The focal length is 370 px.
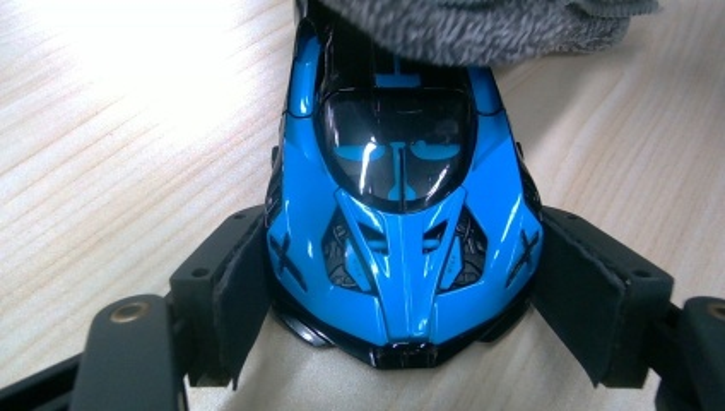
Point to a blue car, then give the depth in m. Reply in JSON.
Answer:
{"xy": [402, 223], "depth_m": 0.079}

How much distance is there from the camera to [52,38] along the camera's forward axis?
0.158 m

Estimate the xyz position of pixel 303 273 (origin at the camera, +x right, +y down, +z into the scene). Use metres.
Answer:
(-0.012, 0.014, 0.077)

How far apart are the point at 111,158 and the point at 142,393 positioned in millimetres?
108

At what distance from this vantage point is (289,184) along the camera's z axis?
0.082m

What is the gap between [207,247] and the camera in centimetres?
7.2

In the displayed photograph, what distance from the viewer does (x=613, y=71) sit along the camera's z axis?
14.9 centimetres

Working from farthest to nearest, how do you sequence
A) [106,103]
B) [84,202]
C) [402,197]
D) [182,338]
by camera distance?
[106,103] → [84,202] → [402,197] → [182,338]

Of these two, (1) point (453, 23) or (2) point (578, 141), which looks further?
(2) point (578, 141)

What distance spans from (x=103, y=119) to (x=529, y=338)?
15.9cm

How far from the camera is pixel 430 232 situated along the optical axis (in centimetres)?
7.8

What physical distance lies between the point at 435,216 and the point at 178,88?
0.387 feet

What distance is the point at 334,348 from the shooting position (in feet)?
0.315

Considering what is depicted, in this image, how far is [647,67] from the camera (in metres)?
0.150

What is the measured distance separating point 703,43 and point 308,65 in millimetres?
174

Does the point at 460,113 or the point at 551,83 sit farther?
the point at 551,83

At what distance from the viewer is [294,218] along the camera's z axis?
0.259 feet

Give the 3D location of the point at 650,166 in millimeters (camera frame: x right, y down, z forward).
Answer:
(99, -13, 125)
